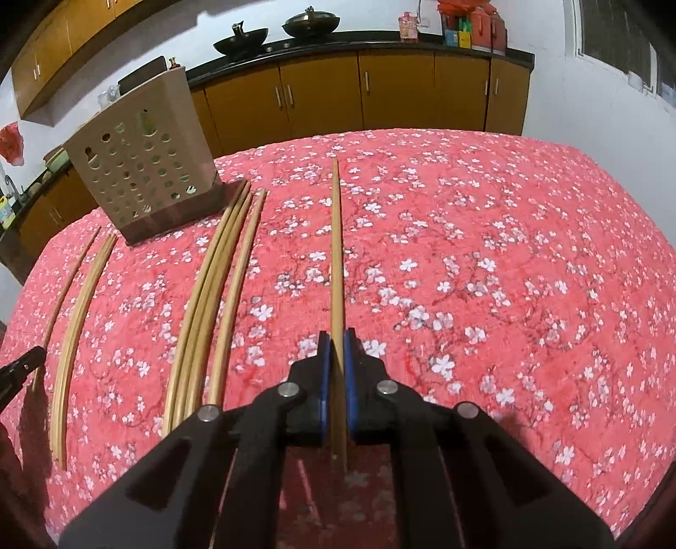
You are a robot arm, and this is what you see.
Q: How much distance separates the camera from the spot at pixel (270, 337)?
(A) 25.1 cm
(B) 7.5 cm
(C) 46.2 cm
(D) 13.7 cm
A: (D)
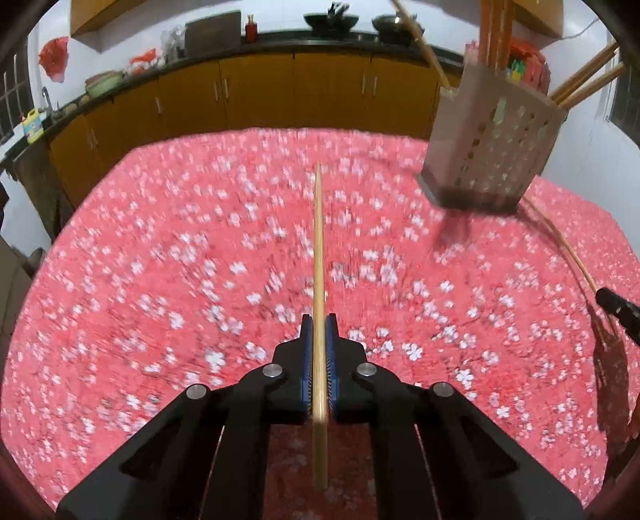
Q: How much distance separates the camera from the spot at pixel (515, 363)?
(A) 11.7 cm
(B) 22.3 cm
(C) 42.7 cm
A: (A)
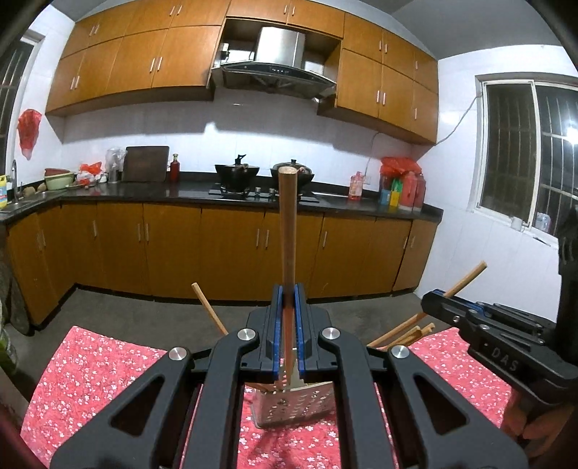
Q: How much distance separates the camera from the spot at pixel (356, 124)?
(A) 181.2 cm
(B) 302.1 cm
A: (A)
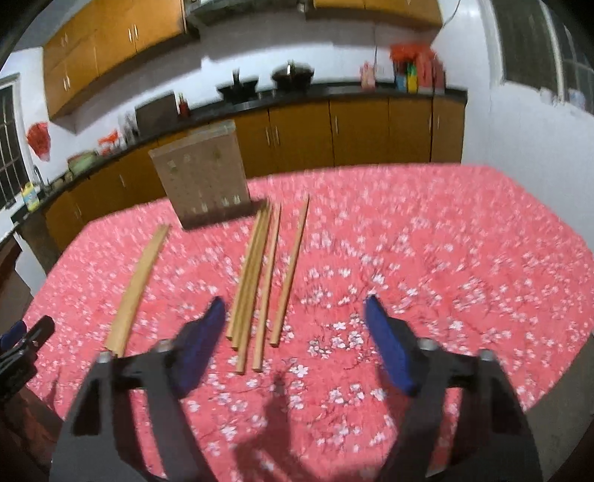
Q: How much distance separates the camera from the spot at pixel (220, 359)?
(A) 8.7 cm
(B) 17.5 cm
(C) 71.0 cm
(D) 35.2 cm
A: (B)
